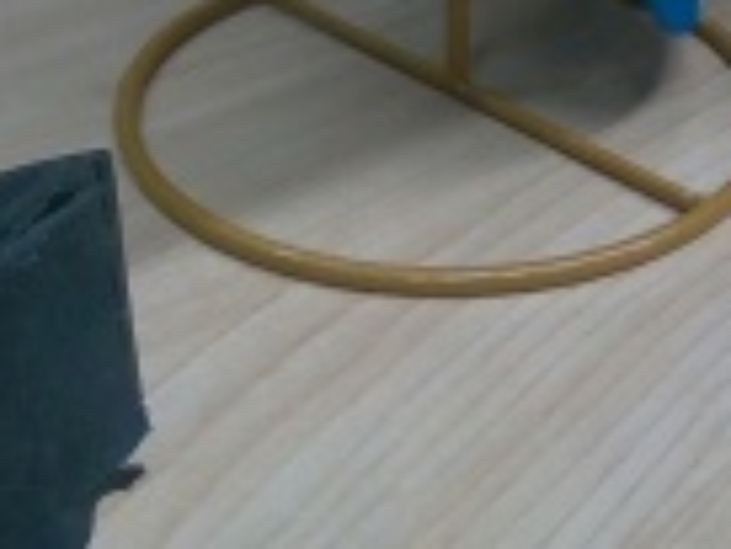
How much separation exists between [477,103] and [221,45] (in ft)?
0.25

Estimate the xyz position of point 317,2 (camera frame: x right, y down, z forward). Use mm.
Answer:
(-13, -78, 334)

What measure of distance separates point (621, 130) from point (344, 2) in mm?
101

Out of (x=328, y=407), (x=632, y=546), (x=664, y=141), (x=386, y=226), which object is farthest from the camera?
(x=664, y=141)

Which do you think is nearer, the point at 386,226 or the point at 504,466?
the point at 504,466

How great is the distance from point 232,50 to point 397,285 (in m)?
0.11

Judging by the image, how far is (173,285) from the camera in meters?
0.24

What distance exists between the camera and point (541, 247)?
24.0cm

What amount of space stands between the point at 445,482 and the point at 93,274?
0.374 feet

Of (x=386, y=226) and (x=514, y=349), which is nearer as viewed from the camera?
(x=514, y=349)

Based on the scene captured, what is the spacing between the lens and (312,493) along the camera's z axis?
193 millimetres

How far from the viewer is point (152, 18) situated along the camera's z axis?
33.0 centimetres

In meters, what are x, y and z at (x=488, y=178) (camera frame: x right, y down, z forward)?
(0.028, -0.022, 0.261)

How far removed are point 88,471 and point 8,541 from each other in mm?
10

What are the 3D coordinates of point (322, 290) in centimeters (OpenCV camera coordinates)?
(-0.7, 0.3, 23.3)

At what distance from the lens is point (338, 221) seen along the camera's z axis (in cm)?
25.0

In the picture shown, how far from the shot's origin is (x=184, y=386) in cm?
21.4

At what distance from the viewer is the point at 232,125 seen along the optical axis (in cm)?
28.3

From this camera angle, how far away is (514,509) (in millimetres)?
187

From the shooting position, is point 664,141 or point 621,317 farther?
point 664,141

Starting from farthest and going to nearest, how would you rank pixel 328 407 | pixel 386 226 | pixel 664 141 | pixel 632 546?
pixel 664 141 > pixel 386 226 > pixel 328 407 > pixel 632 546

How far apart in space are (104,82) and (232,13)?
0.05 meters

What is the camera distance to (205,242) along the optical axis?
0.25 m
